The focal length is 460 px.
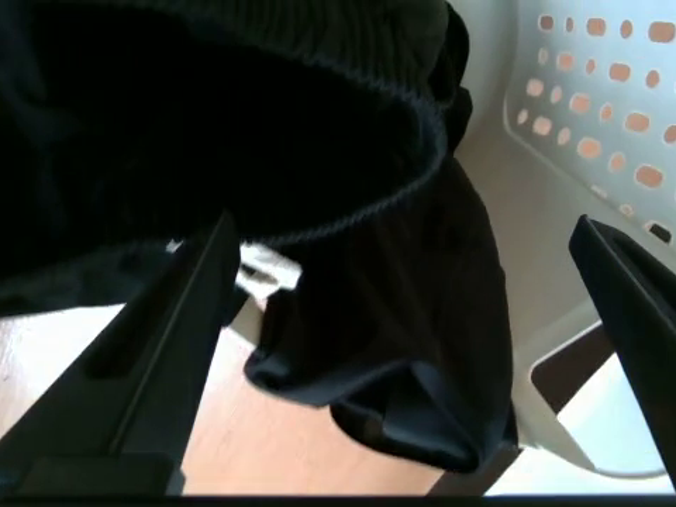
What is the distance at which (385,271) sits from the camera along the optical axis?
0.951 ft

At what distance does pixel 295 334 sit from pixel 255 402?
484 mm

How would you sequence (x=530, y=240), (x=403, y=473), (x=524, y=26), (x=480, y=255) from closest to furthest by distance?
(x=480, y=255), (x=530, y=240), (x=524, y=26), (x=403, y=473)

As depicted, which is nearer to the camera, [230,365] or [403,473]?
[230,365]

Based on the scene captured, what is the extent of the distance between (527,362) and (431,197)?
146 mm

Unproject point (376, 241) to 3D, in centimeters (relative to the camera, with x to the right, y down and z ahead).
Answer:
(2.7, -0.8, 30.4)

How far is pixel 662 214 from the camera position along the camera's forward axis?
0.323 metres

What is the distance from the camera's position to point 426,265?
1.042 ft

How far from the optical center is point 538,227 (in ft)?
1.313

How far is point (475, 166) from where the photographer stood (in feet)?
1.608

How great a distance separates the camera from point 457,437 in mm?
276

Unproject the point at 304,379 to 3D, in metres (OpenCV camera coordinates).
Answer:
(-0.017, 0.069, 0.253)

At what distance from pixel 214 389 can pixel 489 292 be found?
0.488 m

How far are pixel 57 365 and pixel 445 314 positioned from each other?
0.547m

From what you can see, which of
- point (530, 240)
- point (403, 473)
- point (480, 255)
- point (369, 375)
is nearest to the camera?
point (369, 375)

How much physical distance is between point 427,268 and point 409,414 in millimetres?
98

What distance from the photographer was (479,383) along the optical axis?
28.0 cm

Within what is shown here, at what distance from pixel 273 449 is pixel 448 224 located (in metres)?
0.571

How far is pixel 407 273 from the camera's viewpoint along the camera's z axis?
304 mm

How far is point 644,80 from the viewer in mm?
345

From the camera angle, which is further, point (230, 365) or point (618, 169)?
point (230, 365)

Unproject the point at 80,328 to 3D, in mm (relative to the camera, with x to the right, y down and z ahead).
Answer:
(-313, 92, 584)
